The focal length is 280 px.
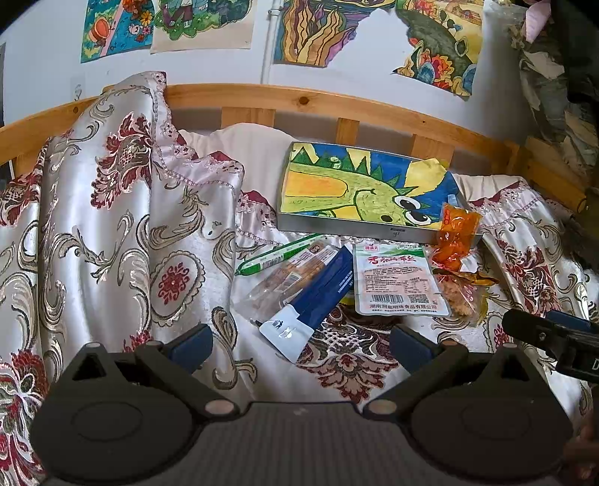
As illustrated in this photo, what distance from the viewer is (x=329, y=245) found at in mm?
355

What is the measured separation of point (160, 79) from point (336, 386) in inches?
24.73

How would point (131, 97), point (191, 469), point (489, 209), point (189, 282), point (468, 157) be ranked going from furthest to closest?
point (468, 157) > point (489, 209) > point (131, 97) > point (189, 282) > point (191, 469)

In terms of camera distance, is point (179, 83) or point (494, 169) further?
point (494, 169)

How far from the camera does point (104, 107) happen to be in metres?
0.31

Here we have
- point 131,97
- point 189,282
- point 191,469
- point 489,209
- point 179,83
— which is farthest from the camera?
point 179,83

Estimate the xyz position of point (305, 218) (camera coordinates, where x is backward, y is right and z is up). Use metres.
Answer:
(-0.405, 0.006, 0.060)

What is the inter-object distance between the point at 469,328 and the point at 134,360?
12.30 inches

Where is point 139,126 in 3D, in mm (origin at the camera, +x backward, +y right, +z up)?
(-299, -221, 182)

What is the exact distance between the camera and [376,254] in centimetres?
34.7

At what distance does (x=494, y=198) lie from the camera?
49.7 cm

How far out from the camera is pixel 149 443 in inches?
1.64

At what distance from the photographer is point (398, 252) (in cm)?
34.5

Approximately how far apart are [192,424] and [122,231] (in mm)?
226

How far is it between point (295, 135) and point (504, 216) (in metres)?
0.49

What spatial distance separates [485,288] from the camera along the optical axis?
1.022ft

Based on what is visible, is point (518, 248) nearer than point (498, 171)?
Yes

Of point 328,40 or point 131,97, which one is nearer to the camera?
point 131,97

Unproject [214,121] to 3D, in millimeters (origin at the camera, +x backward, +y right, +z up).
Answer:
(-546, -194, 311)

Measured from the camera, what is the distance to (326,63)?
526 mm

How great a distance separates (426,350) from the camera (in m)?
0.10

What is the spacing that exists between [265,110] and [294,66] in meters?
0.14

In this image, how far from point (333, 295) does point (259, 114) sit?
0.45 m
